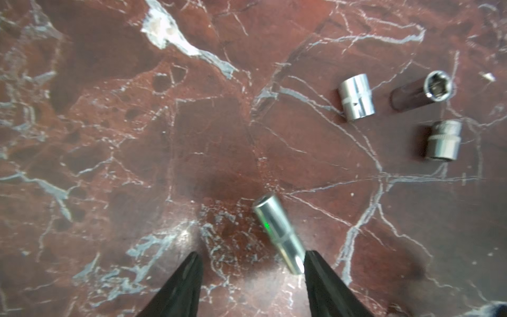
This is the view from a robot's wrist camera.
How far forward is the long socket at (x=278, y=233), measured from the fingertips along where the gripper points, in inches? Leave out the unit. 0.4
